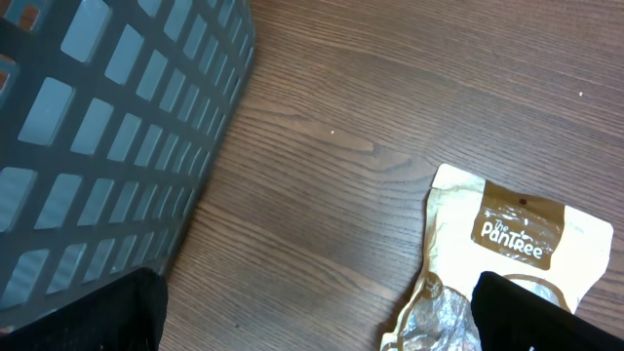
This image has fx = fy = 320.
The side-to-side move that centers the gripper on the snack bag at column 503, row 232 is 167 mm to the right.
The gripper's remaining advance to be level with the snack bag is 154 mm.
Pointing the TCP at the grey lattice basket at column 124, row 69 means moving it in the image up.
